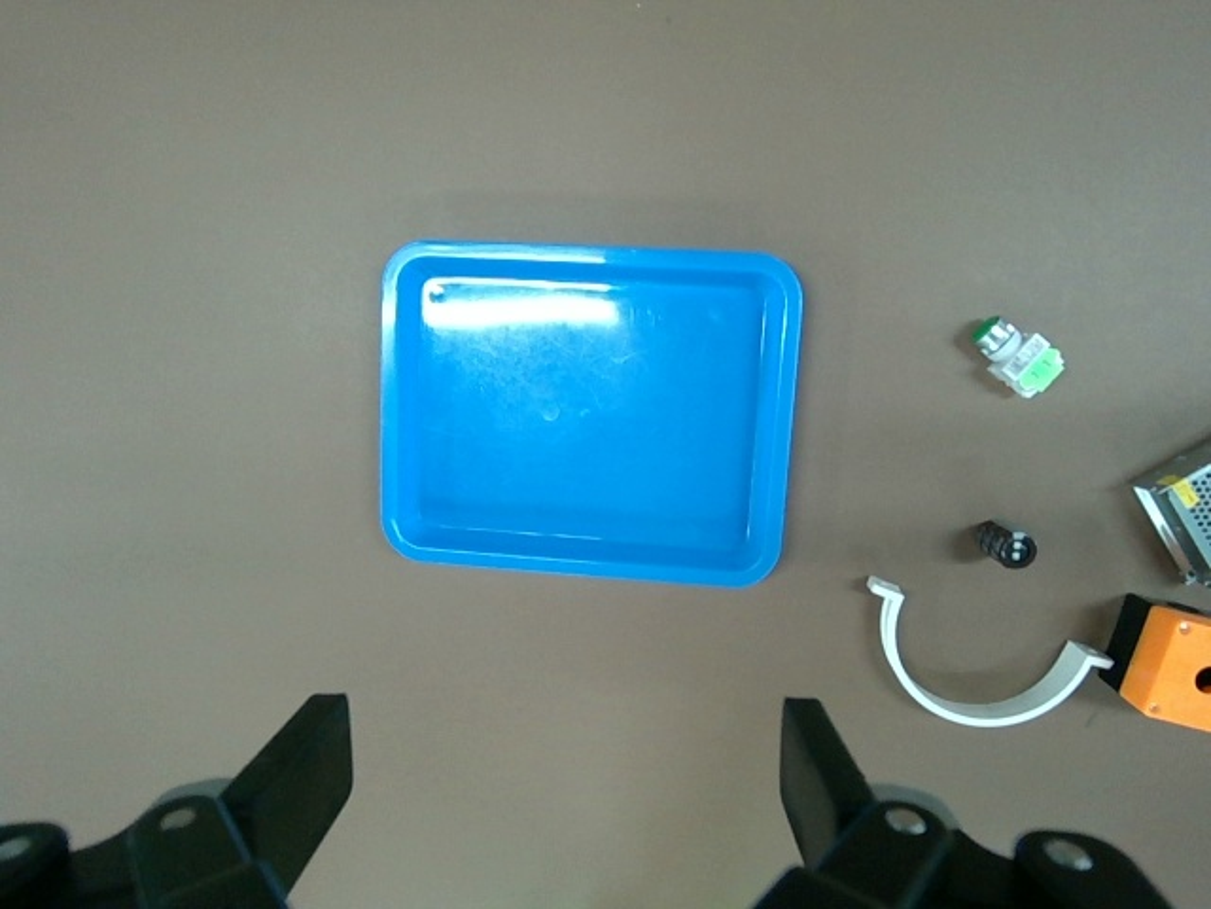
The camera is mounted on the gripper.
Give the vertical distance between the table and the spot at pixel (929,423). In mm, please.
approx. 0 millimetres
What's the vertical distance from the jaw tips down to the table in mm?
approx. 460 millimetres
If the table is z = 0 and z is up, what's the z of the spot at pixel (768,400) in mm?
approx. 15 millimetres
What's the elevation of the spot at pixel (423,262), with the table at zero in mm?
approx. 24 millimetres
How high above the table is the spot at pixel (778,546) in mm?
approx. 26 millimetres
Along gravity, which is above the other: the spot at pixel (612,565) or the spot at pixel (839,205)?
the spot at pixel (612,565)
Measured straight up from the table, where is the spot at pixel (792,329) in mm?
approx. 27 millimetres
